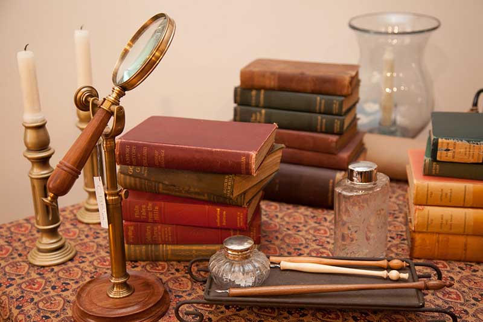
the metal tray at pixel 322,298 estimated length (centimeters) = 32.9
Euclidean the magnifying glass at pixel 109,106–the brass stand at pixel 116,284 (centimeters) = 23.0
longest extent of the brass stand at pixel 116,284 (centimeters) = 28.8
